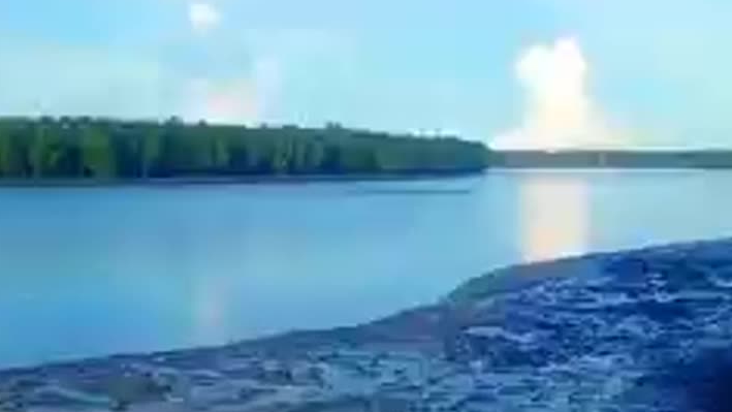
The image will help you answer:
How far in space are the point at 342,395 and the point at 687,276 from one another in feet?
70.8

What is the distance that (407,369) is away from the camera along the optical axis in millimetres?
20875

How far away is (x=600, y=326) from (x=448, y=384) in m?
7.92

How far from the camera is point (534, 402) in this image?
698 inches

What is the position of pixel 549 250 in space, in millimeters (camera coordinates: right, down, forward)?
(5853, 1414, 54741)

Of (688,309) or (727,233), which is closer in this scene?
(688,309)

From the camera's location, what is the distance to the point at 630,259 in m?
45.1

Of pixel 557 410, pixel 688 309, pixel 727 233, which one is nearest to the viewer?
pixel 557 410

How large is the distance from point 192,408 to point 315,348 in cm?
637

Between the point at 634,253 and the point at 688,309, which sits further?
the point at 634,253

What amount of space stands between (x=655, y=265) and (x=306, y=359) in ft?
71.5

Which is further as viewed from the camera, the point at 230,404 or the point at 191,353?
the point at 191,353

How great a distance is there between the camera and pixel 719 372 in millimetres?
19550

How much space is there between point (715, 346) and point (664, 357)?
5.02ft

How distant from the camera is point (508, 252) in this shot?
54.7m

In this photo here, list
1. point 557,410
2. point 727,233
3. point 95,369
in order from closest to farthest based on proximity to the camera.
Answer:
1. point 557,410
2. point 95,369
3. point 727,233

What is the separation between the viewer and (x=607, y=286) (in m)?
35.6

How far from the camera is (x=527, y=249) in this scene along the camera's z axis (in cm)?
5612

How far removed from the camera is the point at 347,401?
18.0m

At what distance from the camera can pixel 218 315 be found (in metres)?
32.7

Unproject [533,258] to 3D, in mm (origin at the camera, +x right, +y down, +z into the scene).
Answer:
(4880, 1537, 50146)

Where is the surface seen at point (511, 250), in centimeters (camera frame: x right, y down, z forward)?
(473, 144, 5587)

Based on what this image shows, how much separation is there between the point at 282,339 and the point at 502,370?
5.56 meters
